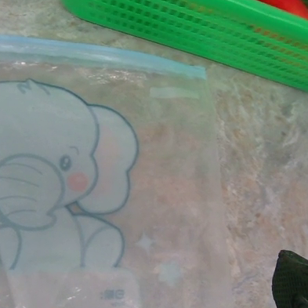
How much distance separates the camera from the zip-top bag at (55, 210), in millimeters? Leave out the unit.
225
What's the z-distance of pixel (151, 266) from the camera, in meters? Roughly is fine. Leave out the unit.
0.24
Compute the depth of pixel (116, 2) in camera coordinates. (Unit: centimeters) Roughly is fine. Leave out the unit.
26
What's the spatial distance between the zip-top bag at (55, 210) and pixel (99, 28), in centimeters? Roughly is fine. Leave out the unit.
18
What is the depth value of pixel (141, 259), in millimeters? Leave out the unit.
236
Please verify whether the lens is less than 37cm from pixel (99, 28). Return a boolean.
true
